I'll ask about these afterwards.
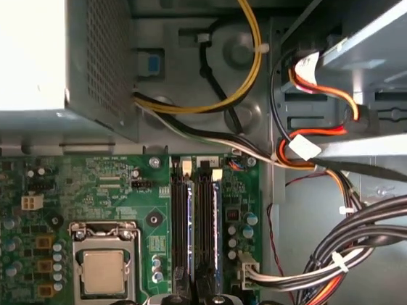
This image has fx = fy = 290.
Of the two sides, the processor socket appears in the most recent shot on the left.
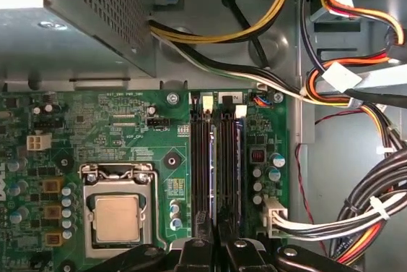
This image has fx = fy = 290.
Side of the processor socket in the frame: left.
